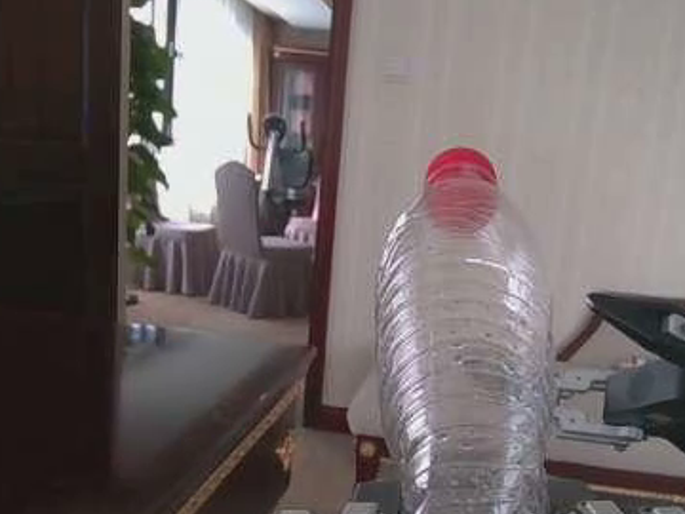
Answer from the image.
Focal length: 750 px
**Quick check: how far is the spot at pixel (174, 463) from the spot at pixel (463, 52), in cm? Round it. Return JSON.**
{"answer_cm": 224}

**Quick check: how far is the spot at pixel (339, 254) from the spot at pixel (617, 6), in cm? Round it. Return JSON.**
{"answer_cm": 124}

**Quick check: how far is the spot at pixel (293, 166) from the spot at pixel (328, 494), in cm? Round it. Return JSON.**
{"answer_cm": 320}

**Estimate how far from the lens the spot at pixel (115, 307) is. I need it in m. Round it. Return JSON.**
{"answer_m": 2.84}

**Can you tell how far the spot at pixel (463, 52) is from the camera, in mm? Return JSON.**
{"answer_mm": 2534}

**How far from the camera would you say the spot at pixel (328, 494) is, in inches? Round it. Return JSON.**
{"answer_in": 87}

